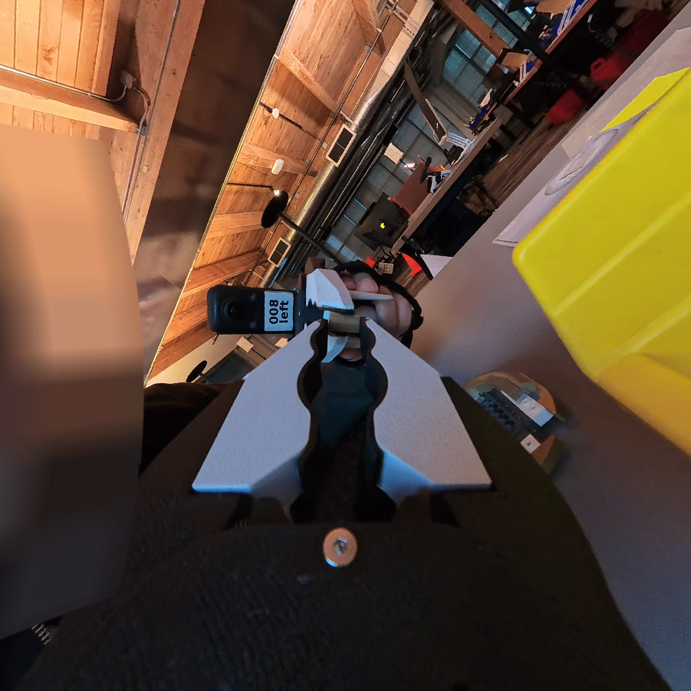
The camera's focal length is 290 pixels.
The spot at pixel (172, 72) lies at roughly 2376 millimeters from the camera.
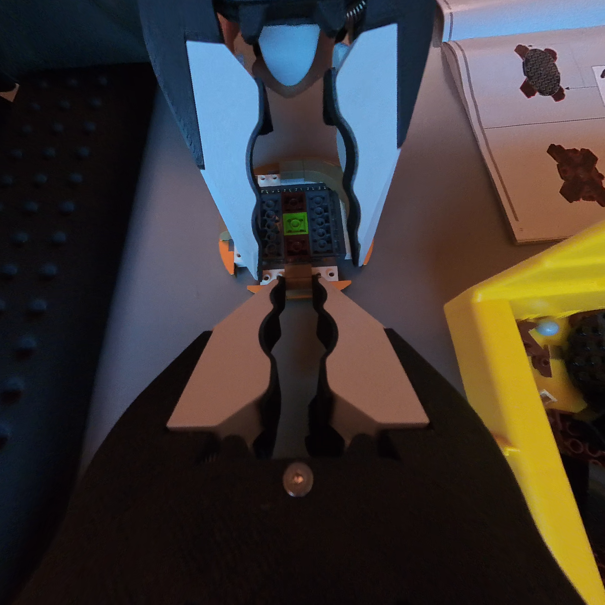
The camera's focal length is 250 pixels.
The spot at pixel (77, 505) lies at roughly 50 millimeters from the camera.
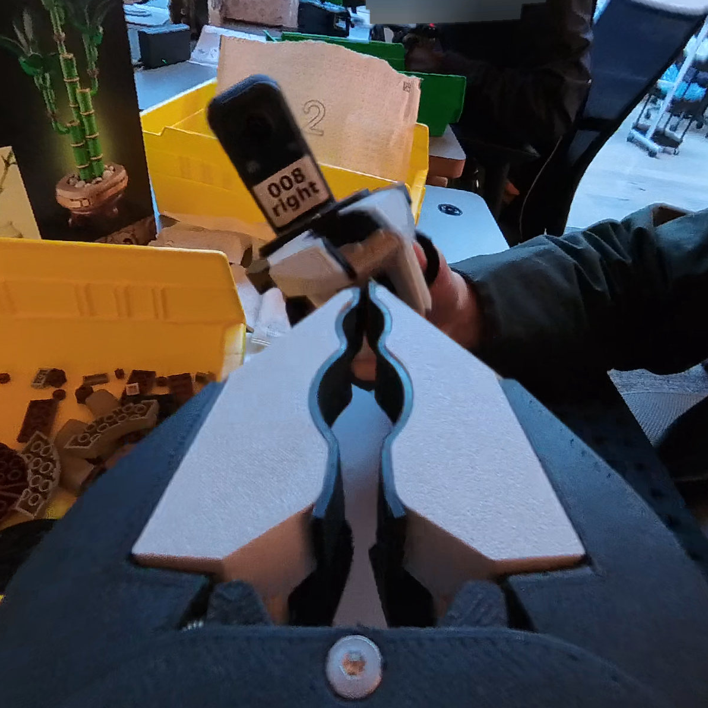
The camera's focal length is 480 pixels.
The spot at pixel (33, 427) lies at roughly 311 millimeters from the camera.
